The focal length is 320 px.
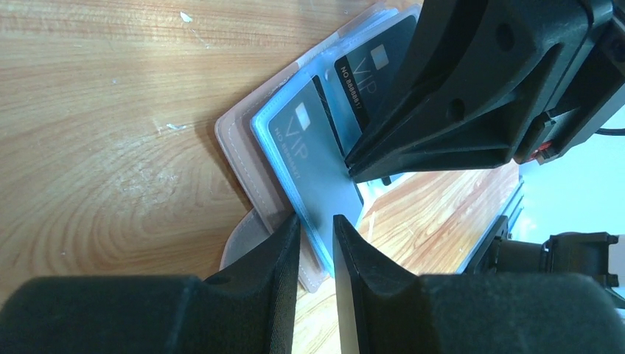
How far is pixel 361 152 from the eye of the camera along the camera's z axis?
0.169 m

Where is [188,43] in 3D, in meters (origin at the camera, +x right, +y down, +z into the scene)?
(-0.047, -0.050, 0.116)

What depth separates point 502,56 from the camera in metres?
0.088

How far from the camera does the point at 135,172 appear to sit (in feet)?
0.340

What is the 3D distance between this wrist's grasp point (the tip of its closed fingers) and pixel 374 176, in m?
0.045

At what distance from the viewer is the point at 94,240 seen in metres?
0.096

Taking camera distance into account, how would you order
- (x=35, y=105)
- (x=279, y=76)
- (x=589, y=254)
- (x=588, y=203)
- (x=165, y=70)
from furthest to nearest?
(x=588, y=203)
(x=589, y=254)
(x=279, y=76)
(x=165, y=70)
(x=35, y=105)

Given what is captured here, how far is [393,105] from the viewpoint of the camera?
5.63 inches

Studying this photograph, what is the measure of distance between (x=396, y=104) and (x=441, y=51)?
2.9cm

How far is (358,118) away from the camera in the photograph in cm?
17.8

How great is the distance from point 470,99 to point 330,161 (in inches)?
2.97

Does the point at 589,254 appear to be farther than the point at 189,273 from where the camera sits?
Yes

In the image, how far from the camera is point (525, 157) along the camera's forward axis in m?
0.144

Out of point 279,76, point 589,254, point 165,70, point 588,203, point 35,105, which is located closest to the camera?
point 35,105

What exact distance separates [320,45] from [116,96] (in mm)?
104

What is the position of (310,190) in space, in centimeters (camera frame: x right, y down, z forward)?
(-0.4, 0.5, 15.1)

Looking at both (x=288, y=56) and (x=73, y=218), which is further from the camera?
(x=288, y=56)

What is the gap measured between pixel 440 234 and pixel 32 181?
0.308m

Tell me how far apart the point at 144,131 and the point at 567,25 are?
0.125 meters

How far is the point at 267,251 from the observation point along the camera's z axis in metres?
0.097

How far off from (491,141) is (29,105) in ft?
0.537

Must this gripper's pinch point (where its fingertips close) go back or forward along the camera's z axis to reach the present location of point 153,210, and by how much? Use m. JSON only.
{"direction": "back", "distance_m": 0.041}

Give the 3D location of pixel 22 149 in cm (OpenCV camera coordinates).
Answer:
(-7.8, -0.8, 8.3)

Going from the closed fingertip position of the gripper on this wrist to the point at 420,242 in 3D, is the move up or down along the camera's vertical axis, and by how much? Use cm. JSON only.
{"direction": "down", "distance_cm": 3.6}

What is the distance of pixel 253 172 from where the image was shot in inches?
5.33

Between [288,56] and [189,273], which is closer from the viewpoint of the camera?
[189,273]

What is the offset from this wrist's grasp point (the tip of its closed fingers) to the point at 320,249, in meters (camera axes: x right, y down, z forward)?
(0.002, 0.016, 0.008)
